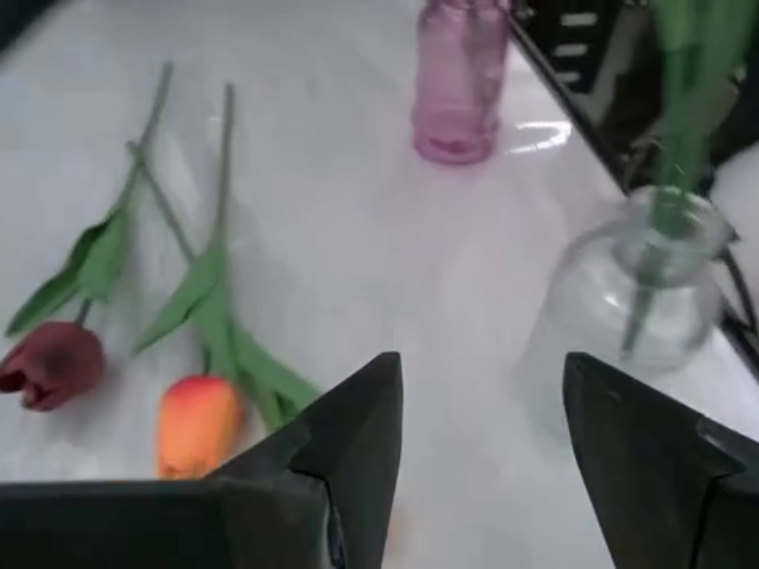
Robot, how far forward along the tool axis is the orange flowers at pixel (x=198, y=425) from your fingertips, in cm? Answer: 9 cm.
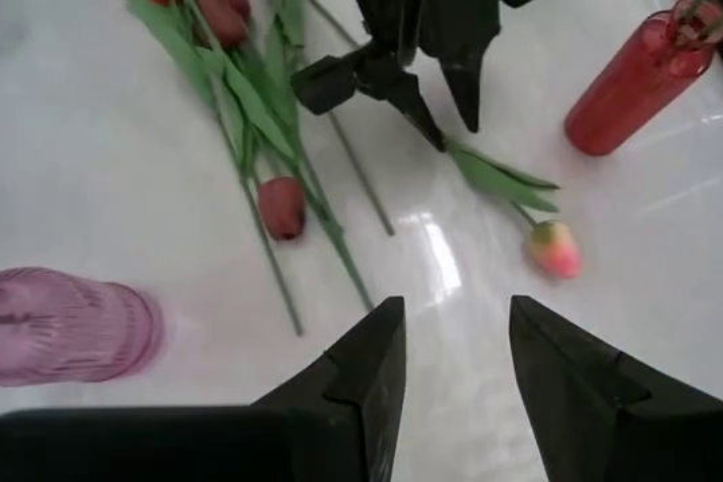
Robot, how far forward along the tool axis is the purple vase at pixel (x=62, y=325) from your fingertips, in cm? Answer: 9 cm.
